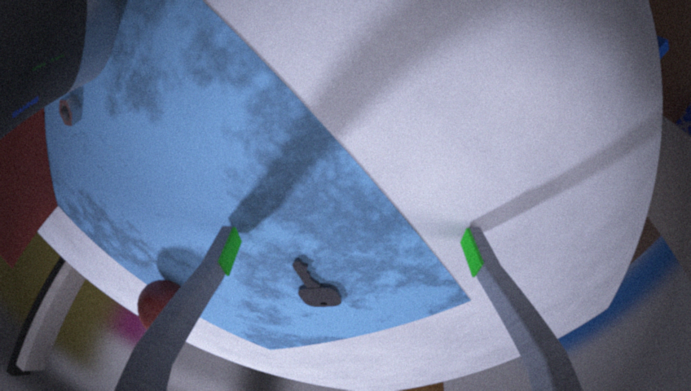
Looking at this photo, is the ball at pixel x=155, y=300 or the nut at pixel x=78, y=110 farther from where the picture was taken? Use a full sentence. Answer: Of the ball at pixel x=155, y=300 and the nut at pixel x=78, y=110, the more distant from the viewpoint is the ball.
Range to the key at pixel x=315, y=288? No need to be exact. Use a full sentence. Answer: Along the camera's viewing axis, the key at pixel x=315, y=288 is 12 cm out.
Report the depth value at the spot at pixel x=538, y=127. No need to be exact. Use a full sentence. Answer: The camera sees the spot at pixel x=538, y=127 at a depth of 7 cm.
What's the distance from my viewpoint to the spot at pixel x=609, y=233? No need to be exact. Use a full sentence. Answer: The camera sees the spot at pixel x=609, y=233 at a depth of 10 cm.
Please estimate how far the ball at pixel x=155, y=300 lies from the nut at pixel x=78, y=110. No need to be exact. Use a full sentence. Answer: The Euclidean distance from the ball at pixel x=155, y=300 to the nut at pixel x=78, y=110 measures 11 cm.
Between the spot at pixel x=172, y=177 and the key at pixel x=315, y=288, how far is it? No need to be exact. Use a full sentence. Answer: Measured in 3D, the distance from the key at pixel x=315, y=288 to the spot at pixel x=172, y=177 is 9 cm.
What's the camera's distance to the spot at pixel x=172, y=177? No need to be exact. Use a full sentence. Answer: From the lens, the spot at pixel x=172, y=177 is about 8 cm away.
